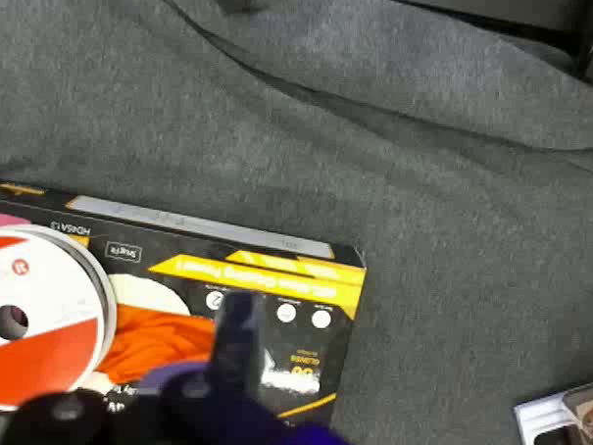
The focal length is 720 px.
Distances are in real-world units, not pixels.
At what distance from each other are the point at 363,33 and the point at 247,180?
0.108 m

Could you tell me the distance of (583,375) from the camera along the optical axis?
17.73 inches

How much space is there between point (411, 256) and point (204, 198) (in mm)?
131

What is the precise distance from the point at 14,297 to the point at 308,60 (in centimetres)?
20.2

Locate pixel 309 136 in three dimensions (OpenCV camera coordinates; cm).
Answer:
(0.8, -5.1, 42.9)

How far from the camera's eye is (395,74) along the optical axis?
0.409m

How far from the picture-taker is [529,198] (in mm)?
435

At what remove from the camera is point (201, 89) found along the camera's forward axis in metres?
0.426

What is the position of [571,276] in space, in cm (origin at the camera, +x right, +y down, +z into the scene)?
(17.3, 3.4, 44.3)

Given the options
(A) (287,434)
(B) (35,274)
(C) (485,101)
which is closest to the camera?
(A) (287,434)

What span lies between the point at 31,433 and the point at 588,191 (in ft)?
1.312

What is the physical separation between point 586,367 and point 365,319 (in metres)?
0.146

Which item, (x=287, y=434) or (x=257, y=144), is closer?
(x=287, y=434)

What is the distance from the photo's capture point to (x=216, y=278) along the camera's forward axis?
0.389 m

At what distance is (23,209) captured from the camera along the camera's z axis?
0.386 m

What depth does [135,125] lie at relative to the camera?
429mm

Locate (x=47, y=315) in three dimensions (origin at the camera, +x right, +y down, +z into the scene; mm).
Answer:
(-125, 47, 367)

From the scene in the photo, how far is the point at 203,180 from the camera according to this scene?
433mm

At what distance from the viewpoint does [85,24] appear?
0.422 meters

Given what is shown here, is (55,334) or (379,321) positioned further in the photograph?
(379,321)

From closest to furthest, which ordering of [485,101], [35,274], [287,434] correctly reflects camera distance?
[287,434]
[35,274]
[485,101]

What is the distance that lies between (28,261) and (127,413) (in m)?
0.267

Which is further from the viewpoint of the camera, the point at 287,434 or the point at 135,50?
the point at 135,50
